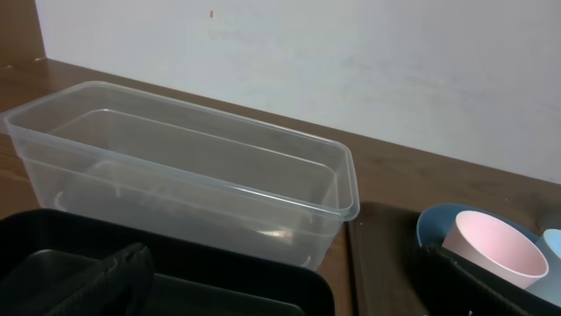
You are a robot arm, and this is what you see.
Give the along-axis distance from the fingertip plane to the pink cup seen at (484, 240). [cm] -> 14.6 cm
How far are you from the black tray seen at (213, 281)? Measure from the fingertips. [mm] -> 184 mm
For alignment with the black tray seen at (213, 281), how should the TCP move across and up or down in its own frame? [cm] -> left by 6.1 cm, down by 13.7 cm
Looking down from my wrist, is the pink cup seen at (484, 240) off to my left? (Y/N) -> N
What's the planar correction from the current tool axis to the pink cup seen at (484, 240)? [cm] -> right by 20.1 cm, down by 12.4 cm
